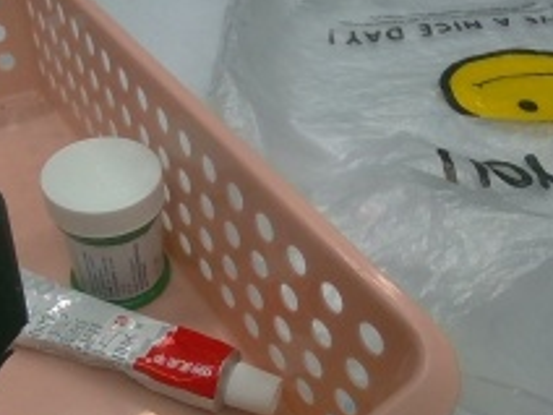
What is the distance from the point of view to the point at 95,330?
0.634 feet

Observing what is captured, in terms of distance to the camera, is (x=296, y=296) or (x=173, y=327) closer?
(x=296, y=296)

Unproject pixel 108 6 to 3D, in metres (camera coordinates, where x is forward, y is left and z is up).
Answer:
(0.403, 0.117, 0.139)

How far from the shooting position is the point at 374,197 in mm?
278

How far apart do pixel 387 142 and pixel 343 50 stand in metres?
0.09

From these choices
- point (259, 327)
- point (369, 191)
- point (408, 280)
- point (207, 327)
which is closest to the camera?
point (259, 327)

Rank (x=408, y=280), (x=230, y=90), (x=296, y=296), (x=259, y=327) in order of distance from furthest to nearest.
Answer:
(x=230, y=90) > (x=408, y=280) > (x=259, y=327) > (x=296, y=296)

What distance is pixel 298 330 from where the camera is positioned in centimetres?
16.7

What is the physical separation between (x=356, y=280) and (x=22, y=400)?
12.8 centimetres

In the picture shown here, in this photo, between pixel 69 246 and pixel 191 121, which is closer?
pixel 191 121

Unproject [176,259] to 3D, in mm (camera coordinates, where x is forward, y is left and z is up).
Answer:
(231, 41, -22)

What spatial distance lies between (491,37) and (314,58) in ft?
0.44

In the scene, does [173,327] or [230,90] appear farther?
[230,90]

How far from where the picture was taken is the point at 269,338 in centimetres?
18.5

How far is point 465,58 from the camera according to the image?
37.7 centimetres

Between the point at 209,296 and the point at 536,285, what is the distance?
141 mm

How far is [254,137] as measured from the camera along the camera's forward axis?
0.991 feet

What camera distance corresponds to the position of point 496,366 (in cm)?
21.4

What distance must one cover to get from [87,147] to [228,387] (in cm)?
9.7

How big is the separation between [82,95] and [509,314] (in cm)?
21.0

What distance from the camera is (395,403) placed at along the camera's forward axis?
11.2cm

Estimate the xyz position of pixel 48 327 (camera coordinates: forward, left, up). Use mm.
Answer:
(195, 80, -42)

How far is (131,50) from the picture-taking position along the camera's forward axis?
0.662 feet
